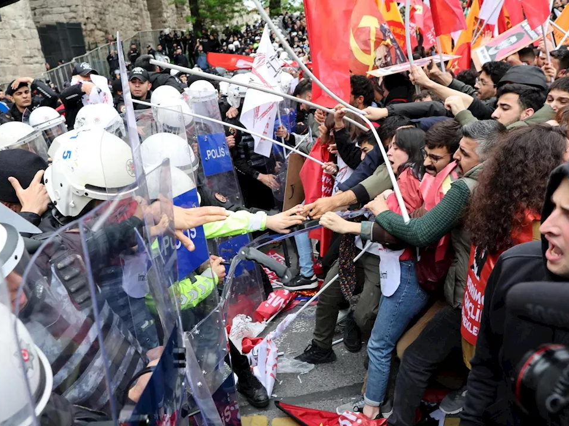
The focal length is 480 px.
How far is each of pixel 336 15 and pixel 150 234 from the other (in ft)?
8.43

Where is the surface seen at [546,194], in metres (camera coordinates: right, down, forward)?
(0.75, -0.05, 1.43)

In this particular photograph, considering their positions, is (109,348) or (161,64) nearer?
(109,348)

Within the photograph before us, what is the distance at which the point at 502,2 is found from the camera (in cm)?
544

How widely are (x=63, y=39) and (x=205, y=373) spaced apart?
1926 cm

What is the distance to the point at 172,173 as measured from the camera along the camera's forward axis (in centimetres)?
294

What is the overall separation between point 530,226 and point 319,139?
2572mm

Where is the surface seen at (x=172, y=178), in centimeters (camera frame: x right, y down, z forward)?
(-67, -20, 286)

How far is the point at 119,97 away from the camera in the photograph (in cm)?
811

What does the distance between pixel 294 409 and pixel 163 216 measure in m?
2.19

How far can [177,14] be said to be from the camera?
3592 cm

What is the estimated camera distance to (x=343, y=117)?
3.54 meters

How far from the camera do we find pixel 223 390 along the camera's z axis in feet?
8.09

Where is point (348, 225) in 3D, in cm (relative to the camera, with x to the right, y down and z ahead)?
(40, 8, 308)

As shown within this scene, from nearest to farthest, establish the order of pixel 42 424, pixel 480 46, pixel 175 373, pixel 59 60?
pixel 42 424 → pixel 175 373 → pixel 480 46 → pixel 59 60

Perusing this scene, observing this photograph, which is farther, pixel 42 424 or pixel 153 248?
pixel 153 248

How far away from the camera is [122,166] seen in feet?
8.51

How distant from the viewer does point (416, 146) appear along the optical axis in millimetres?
3273

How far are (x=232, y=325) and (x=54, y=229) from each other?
6.58 feet

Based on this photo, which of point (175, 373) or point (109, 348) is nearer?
point (109, 348)

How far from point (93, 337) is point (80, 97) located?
22.0 feet

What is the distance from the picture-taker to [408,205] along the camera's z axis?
3.10m

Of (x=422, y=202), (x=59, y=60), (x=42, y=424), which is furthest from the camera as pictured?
(x=59, y=60)
